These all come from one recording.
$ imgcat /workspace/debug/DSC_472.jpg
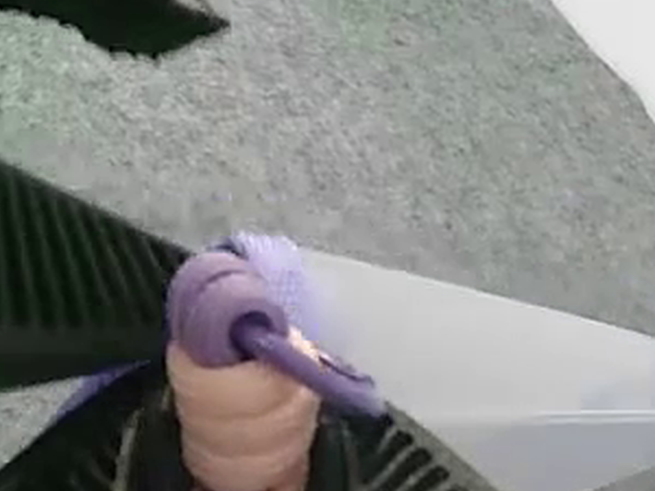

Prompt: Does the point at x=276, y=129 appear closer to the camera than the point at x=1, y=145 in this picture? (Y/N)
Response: N.

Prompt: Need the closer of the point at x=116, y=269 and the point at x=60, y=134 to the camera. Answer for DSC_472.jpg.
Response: The point at x=116, y=269.

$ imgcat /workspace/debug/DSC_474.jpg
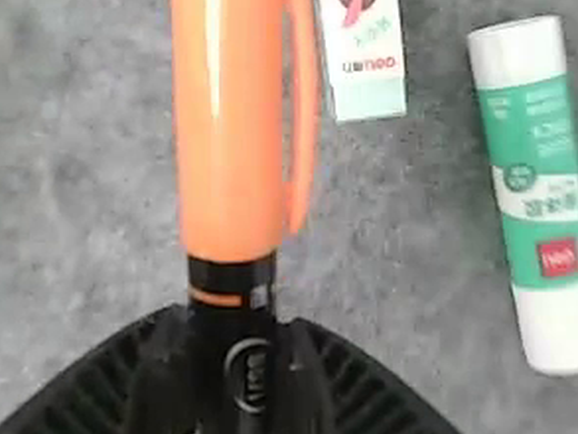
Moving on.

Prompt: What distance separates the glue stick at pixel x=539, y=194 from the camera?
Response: Roughly 0.196 m.

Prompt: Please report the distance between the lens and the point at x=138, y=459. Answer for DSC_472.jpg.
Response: Roughly 0.108 m.

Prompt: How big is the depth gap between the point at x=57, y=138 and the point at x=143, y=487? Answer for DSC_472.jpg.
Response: Roughly 0.261 m.

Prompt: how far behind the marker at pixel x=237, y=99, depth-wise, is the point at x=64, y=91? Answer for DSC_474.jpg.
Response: Roughly 0.087 m.

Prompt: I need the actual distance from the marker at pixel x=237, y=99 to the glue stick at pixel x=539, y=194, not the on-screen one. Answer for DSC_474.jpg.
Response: Roughly 0.105 m.

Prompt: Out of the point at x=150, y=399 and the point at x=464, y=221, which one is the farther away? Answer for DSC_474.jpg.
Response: The point at x=464, y=221.

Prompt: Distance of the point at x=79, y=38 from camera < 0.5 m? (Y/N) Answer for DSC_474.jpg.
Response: Y.

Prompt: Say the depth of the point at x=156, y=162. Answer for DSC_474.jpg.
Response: Roughly 0.203 m.

